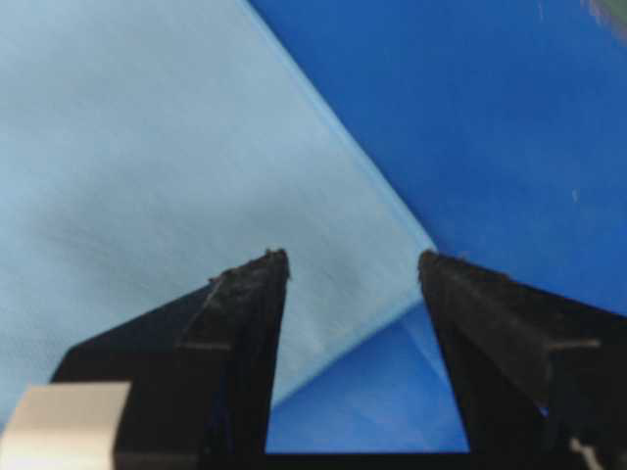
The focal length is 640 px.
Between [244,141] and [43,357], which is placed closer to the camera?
[43,357]

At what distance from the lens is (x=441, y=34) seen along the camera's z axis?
287mm

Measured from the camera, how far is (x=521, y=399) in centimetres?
12.5

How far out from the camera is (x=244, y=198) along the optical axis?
0.857 ft

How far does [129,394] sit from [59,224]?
7.54 inches

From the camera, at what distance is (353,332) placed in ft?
0.802

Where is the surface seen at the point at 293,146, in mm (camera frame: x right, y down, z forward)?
(-7, -41, 268)

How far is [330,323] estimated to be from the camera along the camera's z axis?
0.805 feet

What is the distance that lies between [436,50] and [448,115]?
0.107 feet

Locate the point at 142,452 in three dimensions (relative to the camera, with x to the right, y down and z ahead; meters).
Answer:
(-0.020, 0.025, 0.078)

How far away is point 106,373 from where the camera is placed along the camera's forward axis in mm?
81

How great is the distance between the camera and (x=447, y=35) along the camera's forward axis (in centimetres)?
28.7

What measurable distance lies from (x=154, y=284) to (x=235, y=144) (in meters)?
0.068

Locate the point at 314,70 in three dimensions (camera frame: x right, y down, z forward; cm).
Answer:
(0.2, -7.7, 28.1)

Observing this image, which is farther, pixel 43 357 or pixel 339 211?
pixel 339 211

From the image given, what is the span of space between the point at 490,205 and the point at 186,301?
0.179 meters

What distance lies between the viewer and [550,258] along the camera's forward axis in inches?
10.00

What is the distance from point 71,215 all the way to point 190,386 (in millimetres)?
190

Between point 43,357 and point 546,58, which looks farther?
point 546,58

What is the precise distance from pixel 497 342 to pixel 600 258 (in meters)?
0.163

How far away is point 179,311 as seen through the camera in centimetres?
10.6
